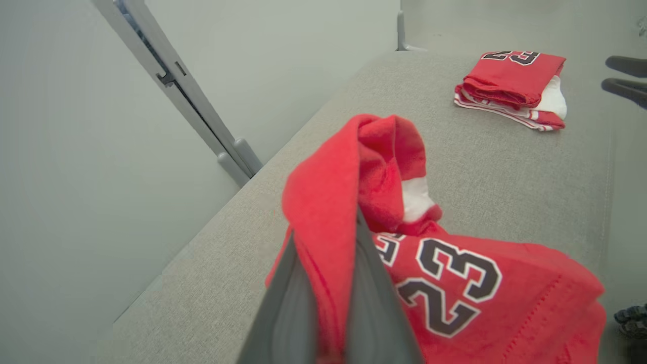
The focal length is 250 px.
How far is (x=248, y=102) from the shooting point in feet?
2.447

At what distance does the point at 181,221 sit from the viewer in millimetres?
709

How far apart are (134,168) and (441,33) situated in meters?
1.554

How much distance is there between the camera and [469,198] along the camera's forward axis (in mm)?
330

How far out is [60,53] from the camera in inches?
16.11

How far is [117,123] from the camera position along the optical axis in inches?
20.19

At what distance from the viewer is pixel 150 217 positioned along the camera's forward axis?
25.06 inches

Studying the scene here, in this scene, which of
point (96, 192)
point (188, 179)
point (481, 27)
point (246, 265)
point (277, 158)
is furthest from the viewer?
point (481, 27)

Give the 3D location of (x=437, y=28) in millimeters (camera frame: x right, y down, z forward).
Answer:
(648, -831, 1375)

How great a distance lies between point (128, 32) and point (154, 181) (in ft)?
1.104

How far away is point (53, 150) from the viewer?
1.461 ft

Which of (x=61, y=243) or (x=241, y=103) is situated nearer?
(x=61, y=243)

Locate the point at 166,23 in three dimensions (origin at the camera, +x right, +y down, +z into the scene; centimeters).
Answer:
(-34.4, -32.9, 52.0)

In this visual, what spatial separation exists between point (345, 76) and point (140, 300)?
38.32 inches

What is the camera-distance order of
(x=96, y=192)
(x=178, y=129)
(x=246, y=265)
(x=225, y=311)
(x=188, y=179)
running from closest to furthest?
(x=225, y=311) < (x=246, y=265) < (x=96, y=192) < (x=178, y=129) < (x=188, y=179)

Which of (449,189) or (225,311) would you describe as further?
(449,189)

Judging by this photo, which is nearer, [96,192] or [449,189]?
[449,189]

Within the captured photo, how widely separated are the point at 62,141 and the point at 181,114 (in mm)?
235

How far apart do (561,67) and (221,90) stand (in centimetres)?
77.1

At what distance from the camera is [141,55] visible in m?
0.508

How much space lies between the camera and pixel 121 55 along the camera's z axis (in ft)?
1.572

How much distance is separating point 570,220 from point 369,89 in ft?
1.355

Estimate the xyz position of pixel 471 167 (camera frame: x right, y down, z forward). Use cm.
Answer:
(21.8, -1.0, 35.9)
